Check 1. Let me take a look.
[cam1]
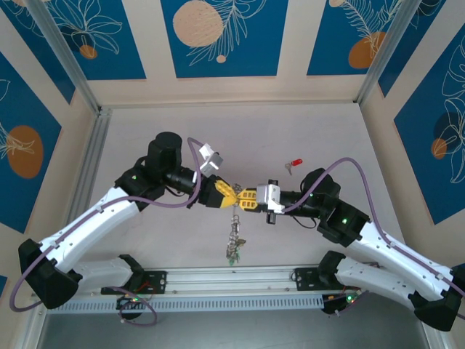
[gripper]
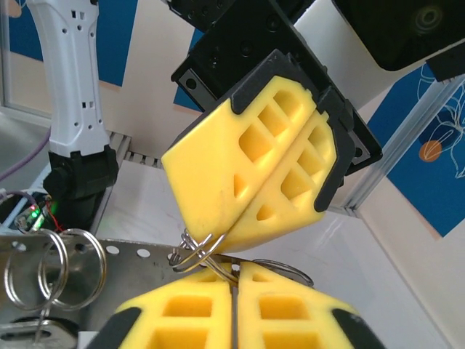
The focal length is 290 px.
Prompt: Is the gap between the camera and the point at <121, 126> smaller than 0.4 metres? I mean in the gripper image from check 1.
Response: no

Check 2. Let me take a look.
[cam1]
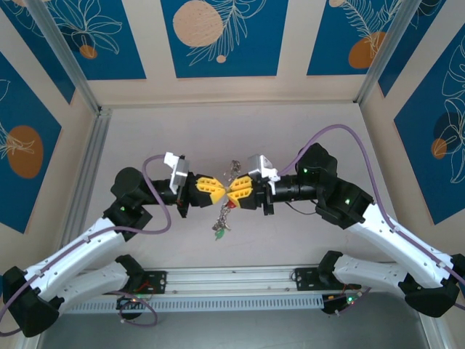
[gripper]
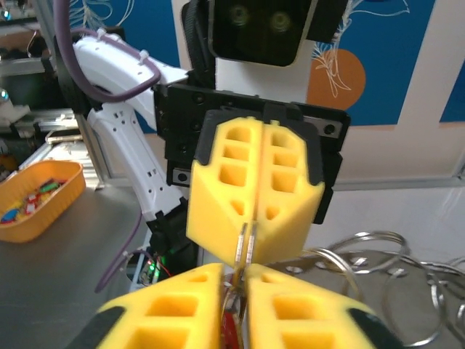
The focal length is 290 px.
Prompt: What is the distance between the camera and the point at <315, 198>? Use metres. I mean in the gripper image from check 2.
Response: Estimated at 0.106 metres.

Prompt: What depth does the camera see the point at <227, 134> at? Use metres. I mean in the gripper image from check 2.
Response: Close to 0.120 metres.

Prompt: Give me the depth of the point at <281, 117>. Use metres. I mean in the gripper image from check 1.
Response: 0.094 metres.

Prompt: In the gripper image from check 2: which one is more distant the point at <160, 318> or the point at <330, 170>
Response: The point at <330, 170> is deeper.

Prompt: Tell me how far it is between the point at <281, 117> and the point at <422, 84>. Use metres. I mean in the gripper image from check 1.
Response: 0.839 metres or so.

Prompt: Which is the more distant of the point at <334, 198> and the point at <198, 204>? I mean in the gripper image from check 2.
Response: The point at <334, 198> is more distant.

